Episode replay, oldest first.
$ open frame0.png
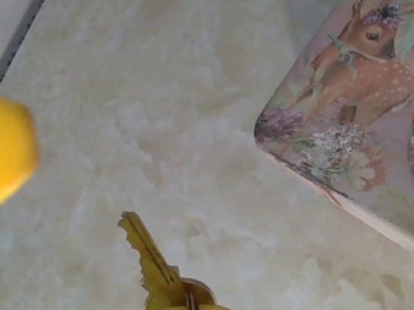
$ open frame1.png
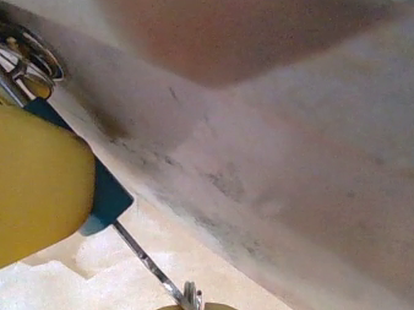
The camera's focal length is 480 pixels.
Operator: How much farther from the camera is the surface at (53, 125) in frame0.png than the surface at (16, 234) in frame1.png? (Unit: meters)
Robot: 0.407
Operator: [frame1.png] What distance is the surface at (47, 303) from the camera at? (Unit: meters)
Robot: 0.167
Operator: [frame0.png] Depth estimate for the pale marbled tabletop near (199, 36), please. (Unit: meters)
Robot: 0.405
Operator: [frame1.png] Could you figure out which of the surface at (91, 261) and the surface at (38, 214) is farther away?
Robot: surface at (91, 261)
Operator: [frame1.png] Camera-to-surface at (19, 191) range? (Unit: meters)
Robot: 0.071
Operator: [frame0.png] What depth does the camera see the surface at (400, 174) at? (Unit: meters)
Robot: 0.182
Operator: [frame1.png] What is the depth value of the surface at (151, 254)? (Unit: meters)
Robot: 0.160
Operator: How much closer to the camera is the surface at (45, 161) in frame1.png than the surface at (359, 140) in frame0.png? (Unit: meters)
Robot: 0.121
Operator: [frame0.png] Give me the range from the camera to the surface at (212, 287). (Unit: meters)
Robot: 0.307
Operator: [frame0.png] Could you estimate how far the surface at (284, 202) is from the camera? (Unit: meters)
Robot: 0.302
